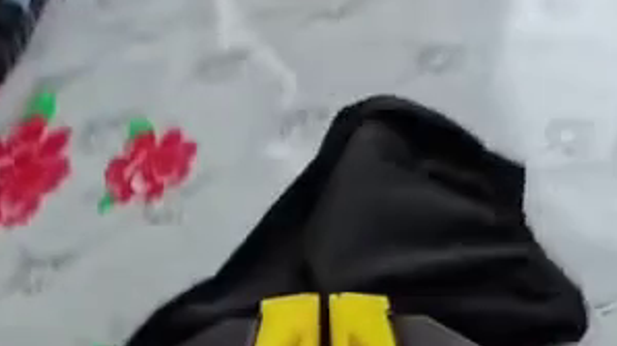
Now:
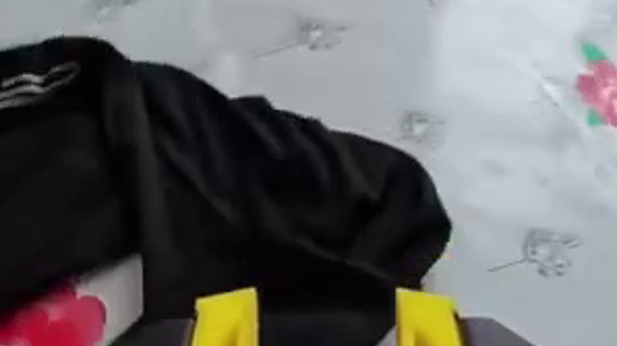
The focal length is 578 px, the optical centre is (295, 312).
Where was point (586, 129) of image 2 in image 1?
out of view
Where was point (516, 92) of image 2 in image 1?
out of view
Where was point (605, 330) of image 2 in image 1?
out of view
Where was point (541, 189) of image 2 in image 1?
out of view
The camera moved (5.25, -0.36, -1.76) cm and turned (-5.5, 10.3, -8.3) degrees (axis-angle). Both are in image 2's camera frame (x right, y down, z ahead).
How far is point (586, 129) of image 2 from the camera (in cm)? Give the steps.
Match in image 1: out of view, so can't triangulate
Depth ≈ 41.1 cm
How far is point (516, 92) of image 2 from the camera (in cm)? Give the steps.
Match in image 1: out of view, so can't triangulate
Depth ≈ 42.4 cm
